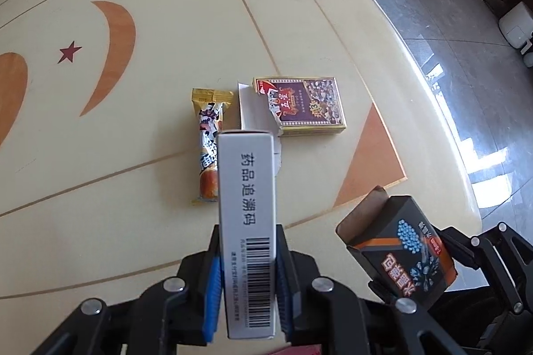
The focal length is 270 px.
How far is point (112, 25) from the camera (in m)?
0.297
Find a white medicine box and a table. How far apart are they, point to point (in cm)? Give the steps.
White medicine box: pixel (246, 229), depth: about 9.5 cm
Table: pixel (71, 171), depth: about 25.0 cm
Difference in the image plane: about 19.2 cm
Depth difference = 25.0 - 9.5 = 15.5 cm
Straight-line distance = sqrt(difference in the image plane^2 + depth difference^2) = sqrt(19.2^2 + 15.5^2) = 24.7 cm
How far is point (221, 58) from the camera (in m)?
0.292
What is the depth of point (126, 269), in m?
0.233
